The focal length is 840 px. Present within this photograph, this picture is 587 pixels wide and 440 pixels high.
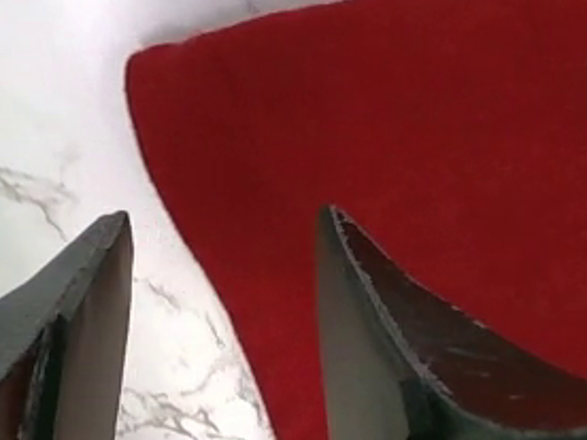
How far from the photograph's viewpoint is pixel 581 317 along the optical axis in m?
0.181

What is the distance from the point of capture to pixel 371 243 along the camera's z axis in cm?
13.1

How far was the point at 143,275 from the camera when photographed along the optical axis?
202 millimetres

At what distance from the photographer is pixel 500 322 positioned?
18.4cm

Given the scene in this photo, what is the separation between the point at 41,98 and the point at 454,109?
0.094 metres

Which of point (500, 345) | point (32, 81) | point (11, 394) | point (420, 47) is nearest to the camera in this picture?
point (11, 394)

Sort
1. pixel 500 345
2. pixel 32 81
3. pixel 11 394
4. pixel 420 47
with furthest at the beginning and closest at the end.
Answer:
pixel 32 81 > pixel 420 47 > pixel 500 345 > pixel 11 394

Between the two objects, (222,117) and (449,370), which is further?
(222,117)

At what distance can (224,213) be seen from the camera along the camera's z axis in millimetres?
190

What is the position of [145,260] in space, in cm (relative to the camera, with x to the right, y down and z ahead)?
(-3.6, 0.9, 20.0)

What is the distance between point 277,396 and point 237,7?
9.2 cm

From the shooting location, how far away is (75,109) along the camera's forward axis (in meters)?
0.190

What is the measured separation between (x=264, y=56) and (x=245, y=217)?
0.122 feet

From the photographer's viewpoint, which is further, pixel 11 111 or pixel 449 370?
pixel 11 111

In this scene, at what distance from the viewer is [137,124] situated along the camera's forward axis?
18.7 centimetres

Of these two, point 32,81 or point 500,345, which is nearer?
point 500,345

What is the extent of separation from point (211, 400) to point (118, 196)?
0.055 metres

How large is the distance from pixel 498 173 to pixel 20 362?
11.9cm

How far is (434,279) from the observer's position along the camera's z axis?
18.5 centimetres

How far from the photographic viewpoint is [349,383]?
0.365ft

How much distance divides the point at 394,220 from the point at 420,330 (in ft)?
0.289

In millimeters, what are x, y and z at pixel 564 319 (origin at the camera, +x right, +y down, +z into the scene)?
(56, 20, 182)

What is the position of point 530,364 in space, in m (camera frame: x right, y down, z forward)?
(0.024, 0.014, 0.088)
